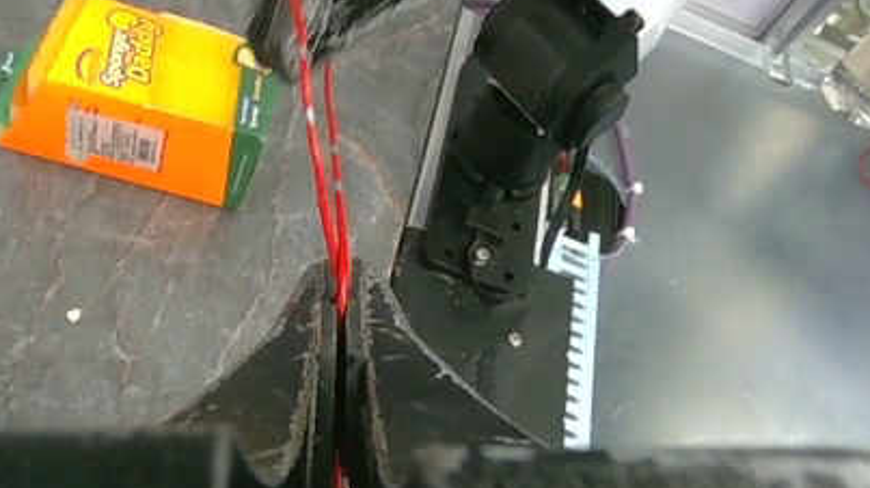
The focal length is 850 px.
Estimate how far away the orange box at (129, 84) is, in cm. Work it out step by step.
Real size ≈ 9.1 cm
Edges: (105, 172), (150, 12)
Size in pixels = √((150 - 105)² + (172 - 12)²) = 166 px
Distance from the camera = focal length × real size / size in pixels = 850 × 9.1 / 166 = 46.6 cm
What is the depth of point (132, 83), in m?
0.433
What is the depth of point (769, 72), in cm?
75.5
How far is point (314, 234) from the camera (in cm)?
49.5
